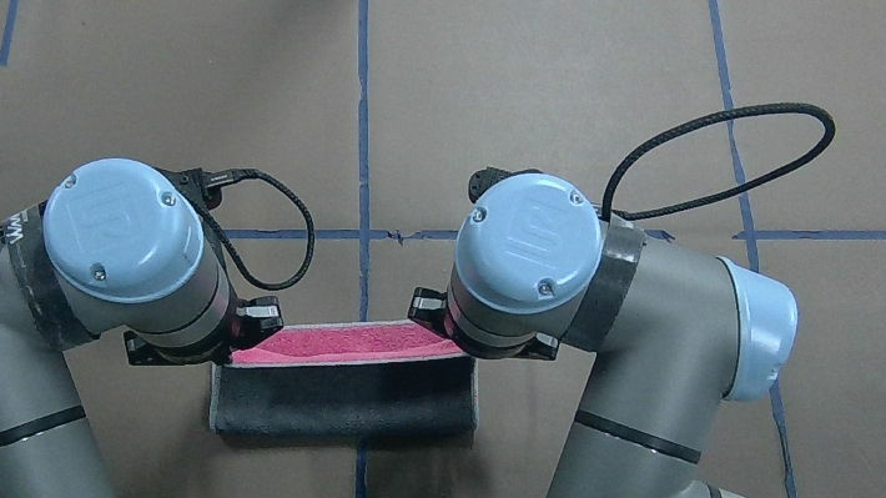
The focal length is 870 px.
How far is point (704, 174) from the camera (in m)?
0.93
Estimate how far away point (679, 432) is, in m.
0.48
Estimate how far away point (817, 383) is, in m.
0.84
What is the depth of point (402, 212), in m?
0.91
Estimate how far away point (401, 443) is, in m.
0.82
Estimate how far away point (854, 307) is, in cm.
87.1
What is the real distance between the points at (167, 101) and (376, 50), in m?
0.24
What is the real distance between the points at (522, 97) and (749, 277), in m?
0.52
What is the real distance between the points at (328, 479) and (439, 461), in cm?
10.5
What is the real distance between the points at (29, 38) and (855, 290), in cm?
92.5
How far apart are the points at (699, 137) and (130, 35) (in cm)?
63.9
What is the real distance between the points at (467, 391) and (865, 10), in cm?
66.5
